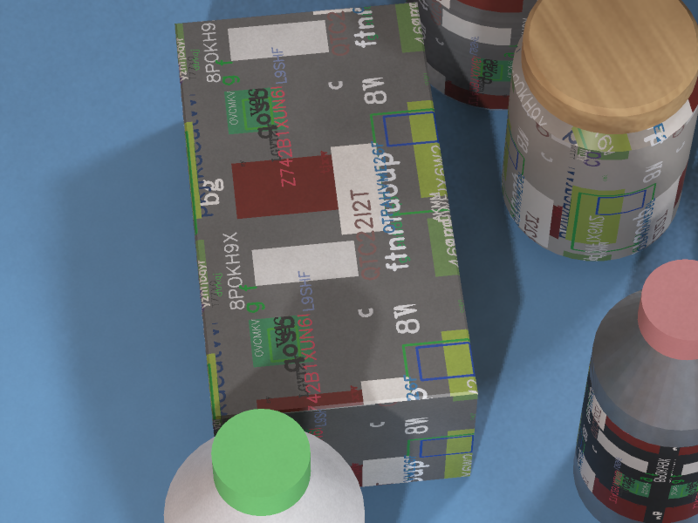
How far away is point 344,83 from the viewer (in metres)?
0.967

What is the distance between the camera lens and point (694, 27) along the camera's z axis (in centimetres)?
93.6

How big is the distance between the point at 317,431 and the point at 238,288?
2.23 inches

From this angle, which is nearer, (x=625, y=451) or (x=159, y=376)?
(x=625, y=451)

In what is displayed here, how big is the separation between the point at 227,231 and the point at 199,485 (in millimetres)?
133

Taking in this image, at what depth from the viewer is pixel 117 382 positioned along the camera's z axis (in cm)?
97.7

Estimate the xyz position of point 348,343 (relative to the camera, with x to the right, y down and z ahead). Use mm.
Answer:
(0, 28, 912)

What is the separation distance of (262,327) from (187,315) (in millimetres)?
82

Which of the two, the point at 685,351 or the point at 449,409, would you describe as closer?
the point at 685,351

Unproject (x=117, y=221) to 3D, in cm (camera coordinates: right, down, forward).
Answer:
(-8.8, -1.5, 101.3)

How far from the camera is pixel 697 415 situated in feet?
2.851

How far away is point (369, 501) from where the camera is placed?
95.3cm

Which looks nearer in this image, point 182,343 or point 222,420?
point 222,420

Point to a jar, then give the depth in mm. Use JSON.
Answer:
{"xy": [600, 124], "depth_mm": 924}

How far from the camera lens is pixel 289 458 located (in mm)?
806

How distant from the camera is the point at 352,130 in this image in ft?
3.140

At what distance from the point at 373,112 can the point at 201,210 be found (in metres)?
0.074

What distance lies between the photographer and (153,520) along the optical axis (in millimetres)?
949
